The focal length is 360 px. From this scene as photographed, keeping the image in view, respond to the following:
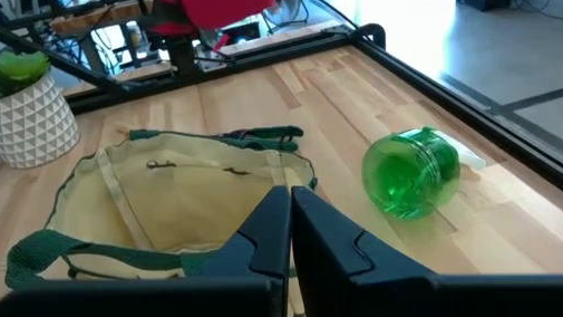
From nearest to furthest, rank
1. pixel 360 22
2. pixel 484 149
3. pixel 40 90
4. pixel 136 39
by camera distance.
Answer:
pixel 484 149 → pixel 40 90 → pixel 136 39 → pixel 360 22

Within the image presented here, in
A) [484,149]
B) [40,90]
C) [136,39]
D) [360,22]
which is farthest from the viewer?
[360,22]

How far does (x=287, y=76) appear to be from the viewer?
0.719 metres

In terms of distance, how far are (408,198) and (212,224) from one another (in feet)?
0.643

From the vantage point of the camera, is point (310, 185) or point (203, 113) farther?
point (203, 113)

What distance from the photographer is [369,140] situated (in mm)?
516

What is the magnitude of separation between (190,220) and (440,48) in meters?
2.800

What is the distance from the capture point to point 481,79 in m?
2.271

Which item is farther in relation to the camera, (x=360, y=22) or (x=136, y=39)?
(x=360, y=22)

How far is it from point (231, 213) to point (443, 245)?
8.19 inches

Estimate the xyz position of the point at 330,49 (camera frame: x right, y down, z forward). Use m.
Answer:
(0.107, -0.240, 0.796)

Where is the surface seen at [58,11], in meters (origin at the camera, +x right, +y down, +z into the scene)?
(-1.011, -0.664, 1.550)

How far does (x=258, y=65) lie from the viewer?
769 mm

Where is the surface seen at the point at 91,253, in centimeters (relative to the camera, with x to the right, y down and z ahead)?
(-12.2, 6.1, 22.8)

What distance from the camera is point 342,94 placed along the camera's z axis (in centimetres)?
62.8

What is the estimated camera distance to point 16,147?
0.550 meters

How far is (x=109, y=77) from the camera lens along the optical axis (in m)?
0.714

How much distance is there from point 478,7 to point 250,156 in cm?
361.1

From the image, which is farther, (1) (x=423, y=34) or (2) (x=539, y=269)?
(1) (x=423, y=34)

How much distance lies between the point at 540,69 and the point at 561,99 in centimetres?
37.6

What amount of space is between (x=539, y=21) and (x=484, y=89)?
1203mm

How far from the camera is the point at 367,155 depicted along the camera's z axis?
38.8 cm

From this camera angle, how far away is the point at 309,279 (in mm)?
85
